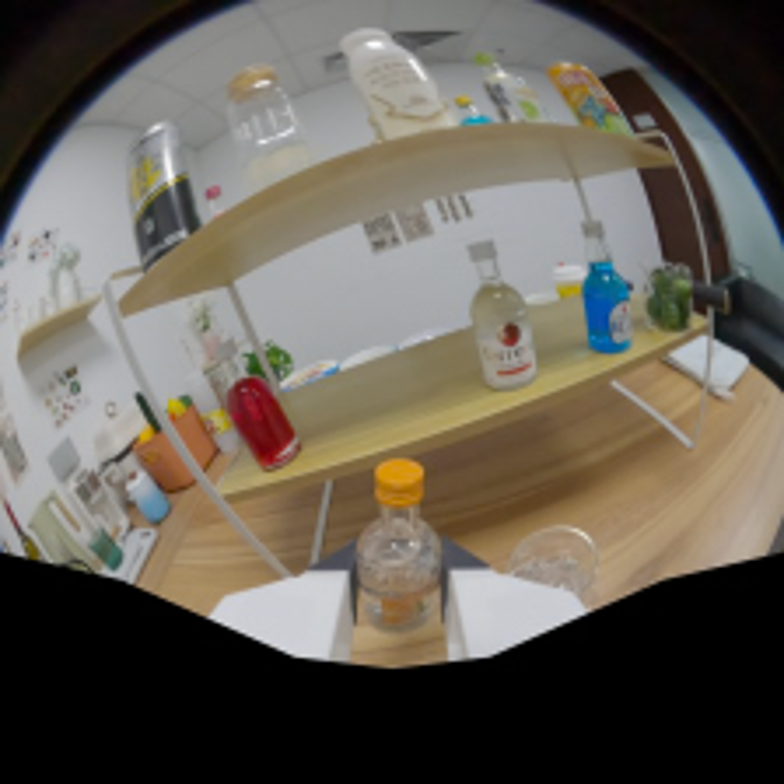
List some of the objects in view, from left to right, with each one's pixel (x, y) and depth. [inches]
orange container: [159, 453], 20.9 in
white bottle: [204, 397], 24.8 in
red liquid bottle: [257, 414], 7.8 in
green plant jar: [281, 365], 54.8 in
clear liquor bottle: [502, 330], 7.0 in
clear drinking glass: [554, 554], 7.2 in
blue liquid bottle: [607, 295], 6.6 in

